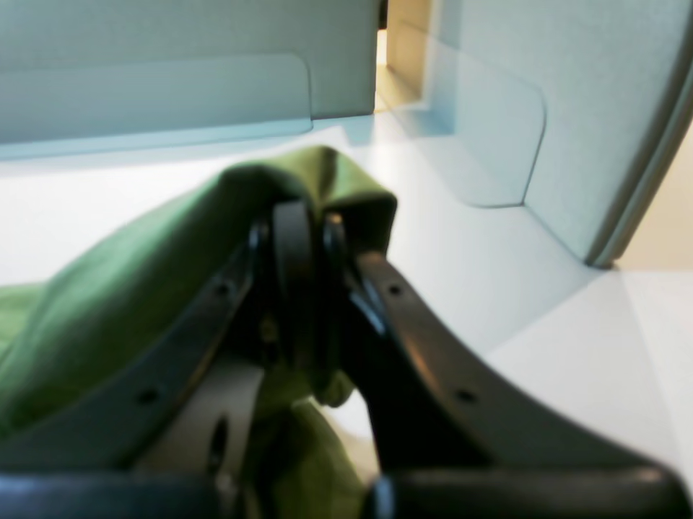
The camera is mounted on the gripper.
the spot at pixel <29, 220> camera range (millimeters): 386
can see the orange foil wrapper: false
